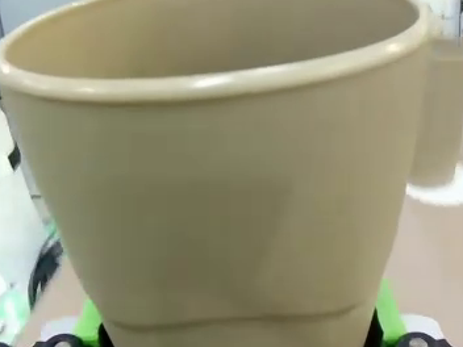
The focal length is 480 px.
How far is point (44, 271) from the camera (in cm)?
59.8
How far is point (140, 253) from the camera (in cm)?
7.2
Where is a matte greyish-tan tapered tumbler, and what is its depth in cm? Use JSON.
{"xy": [217, 128], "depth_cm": 5.7}
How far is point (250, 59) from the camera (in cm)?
12.7
